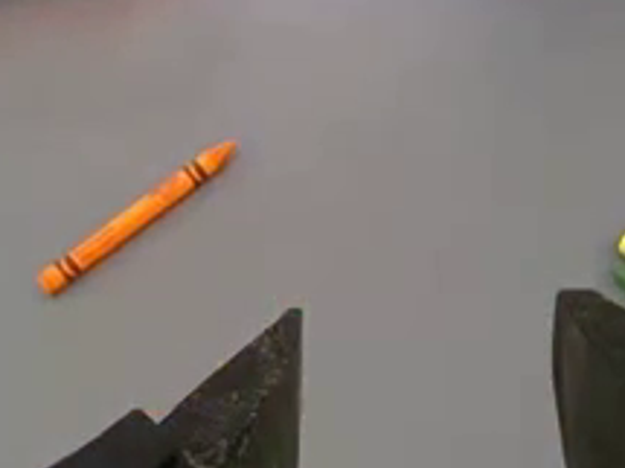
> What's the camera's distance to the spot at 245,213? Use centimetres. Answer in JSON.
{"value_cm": 35.3}
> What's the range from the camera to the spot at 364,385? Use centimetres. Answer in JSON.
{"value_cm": 28.9}
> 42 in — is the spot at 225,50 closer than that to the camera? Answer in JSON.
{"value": true}
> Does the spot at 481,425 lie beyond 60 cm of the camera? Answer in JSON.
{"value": false}
